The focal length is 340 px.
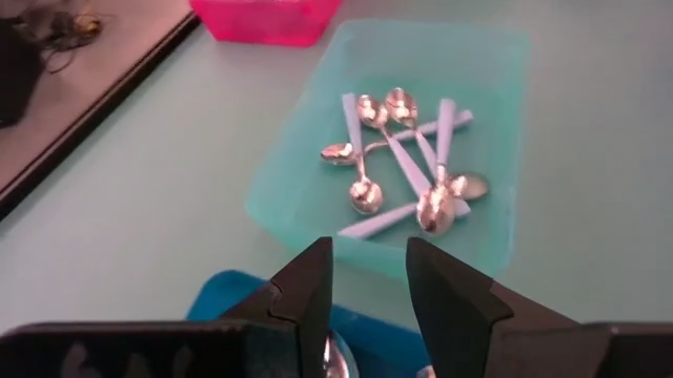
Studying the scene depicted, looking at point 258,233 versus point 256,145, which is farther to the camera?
point 256,145

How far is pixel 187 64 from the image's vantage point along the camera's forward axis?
0.48 meters

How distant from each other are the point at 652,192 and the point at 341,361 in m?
0.29

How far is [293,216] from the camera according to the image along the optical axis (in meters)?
0.32

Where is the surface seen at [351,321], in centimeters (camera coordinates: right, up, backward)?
(0.8, -8.2, -21.5)

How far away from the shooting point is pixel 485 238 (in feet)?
0.91

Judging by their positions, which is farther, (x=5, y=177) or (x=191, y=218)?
(x=5, y=177)

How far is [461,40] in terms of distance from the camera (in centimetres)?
34.3

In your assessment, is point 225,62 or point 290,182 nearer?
point 290,182

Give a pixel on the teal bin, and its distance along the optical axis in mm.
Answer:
[305, 147], 360 mm

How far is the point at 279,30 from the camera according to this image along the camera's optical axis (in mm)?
451

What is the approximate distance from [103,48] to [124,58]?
0.24 metres

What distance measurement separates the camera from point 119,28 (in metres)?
2.37

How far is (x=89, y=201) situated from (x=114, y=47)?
96.16 inches

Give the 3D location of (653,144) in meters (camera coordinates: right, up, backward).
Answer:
(0.284, 0.043, -0.305)

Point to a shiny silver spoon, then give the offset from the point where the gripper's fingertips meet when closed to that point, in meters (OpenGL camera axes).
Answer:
(337, 355), offset (-0.012, -0.088, -0.113)

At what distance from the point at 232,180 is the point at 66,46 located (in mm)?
2834

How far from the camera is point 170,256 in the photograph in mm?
310

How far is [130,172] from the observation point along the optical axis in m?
0.38
